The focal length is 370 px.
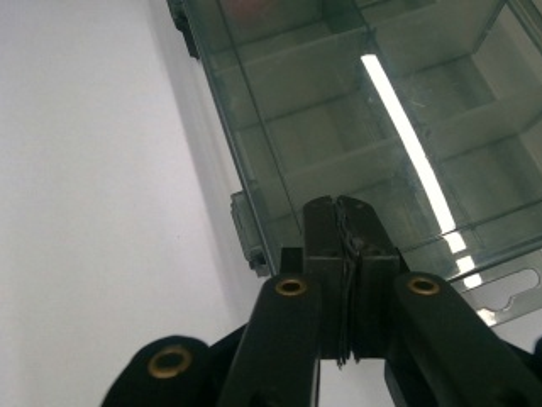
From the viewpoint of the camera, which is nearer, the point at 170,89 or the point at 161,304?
the point at 161,304

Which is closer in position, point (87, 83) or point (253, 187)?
point (253, 187)

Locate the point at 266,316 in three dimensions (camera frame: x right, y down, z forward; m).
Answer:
(-0.001, 0.019, 0.064)

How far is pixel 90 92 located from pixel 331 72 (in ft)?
0.402

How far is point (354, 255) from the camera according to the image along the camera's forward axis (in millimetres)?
78

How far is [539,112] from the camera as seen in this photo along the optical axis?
145 mm

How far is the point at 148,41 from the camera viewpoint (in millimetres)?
200

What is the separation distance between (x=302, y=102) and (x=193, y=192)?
0.064m

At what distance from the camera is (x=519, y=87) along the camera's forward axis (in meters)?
0.159

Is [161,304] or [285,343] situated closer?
[285,343]

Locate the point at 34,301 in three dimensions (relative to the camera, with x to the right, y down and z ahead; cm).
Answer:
(-9.9, 4.1, 16.2)

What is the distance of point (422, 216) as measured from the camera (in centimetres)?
15.1

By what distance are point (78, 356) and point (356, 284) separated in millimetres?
129

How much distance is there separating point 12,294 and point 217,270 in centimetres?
8.7

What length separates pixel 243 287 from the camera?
15.5 cm

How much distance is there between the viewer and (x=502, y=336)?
5.46 inches

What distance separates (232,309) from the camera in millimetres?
152

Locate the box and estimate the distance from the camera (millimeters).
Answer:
(425, 111), 169 millimeters
